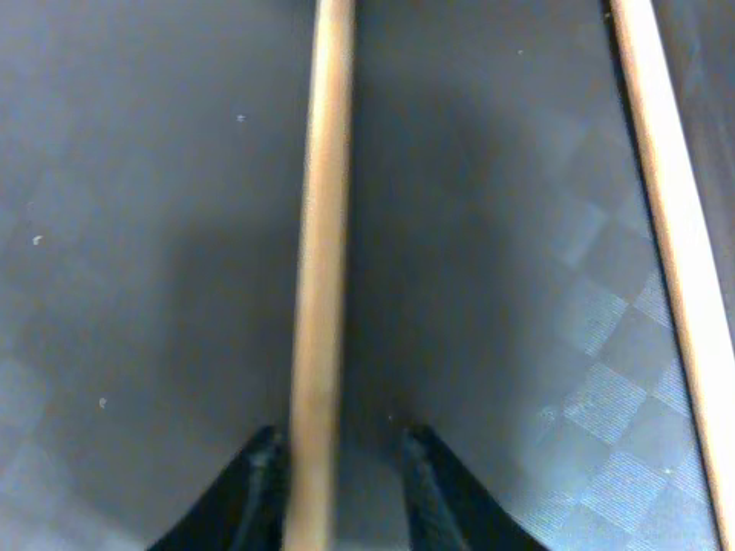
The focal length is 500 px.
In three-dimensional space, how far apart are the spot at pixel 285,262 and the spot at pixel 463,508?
approximately 53 mm
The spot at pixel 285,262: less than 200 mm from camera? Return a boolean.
true
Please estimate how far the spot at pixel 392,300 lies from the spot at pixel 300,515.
approximately 44 mm
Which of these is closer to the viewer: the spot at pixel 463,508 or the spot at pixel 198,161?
the spot at pixel 463,508
